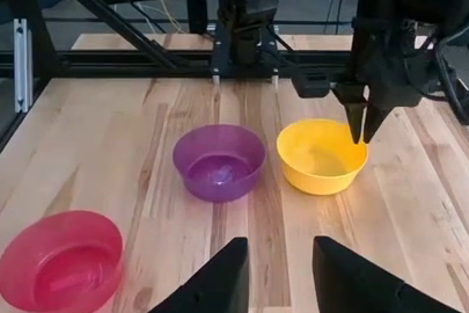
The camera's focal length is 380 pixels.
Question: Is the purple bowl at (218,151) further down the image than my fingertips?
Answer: No.

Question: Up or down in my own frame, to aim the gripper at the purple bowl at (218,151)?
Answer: Down.

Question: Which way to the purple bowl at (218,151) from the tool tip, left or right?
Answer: Left.

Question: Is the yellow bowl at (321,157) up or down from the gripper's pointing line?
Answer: Down.

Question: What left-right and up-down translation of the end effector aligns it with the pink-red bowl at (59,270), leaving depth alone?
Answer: 22.0 centimetres left, 17.1 centimetres down.

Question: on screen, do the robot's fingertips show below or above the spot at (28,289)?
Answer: Above.

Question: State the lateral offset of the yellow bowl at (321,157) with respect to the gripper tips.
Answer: 8.7 centimetres right.

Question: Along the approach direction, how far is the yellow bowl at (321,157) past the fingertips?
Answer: About 41.7 centimetres.

